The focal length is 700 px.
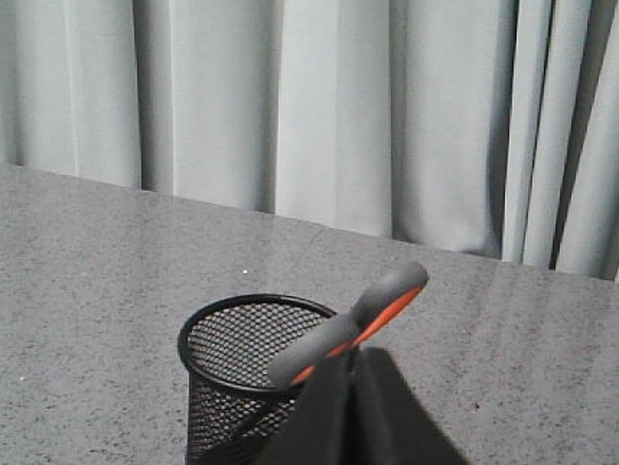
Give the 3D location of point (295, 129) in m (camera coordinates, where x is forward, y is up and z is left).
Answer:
(0.717, 0.105, 0.015)

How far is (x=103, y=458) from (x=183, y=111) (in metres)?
0.414

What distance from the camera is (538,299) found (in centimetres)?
62.2

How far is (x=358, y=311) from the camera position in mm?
286

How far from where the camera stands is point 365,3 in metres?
0.642

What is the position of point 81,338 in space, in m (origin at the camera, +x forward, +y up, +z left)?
(0.518, -0.075, 0.161)

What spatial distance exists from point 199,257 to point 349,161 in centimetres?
17.6

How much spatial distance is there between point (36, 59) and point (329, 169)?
35.3 centimetres

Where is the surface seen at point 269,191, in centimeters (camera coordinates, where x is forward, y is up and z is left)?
(77.6, 4.5, 4.4)

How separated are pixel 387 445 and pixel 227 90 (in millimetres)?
668

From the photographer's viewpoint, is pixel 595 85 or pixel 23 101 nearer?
pixel 595 85

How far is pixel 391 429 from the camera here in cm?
8.7

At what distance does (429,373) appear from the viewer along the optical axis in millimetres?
508

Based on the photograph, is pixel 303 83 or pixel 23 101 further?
pixel 23 101

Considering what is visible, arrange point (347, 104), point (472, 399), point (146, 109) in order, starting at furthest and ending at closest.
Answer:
point (146, 109) > point (347, 104) > point (472, 399)

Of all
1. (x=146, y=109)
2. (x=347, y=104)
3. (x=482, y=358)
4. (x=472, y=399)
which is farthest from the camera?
(x=146, y=109)

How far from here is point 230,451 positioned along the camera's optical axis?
33.9cm

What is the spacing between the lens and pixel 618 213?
0.690 meters

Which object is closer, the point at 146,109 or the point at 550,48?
the point at 550,48

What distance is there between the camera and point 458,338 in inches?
21.74

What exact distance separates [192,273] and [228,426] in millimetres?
300

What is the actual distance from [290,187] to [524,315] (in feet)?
0.912

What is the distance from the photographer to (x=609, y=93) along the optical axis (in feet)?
2.087
